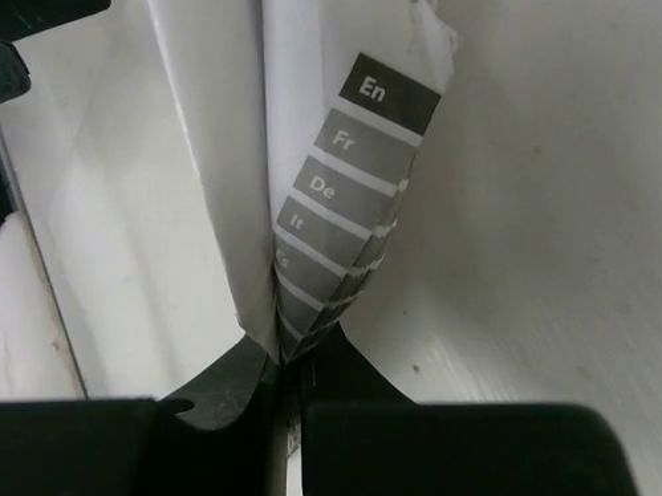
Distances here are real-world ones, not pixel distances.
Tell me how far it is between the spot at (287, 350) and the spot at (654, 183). 9.3 centimetres
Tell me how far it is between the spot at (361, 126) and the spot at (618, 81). 7.6 centimetres
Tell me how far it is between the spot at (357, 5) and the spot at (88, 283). 25.8 centimetres
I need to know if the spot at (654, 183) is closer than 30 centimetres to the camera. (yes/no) yes
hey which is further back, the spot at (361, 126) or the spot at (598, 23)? the spot at (598, 23)
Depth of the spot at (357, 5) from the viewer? 8.1 centimetres
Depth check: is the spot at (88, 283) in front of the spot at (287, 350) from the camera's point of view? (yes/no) no
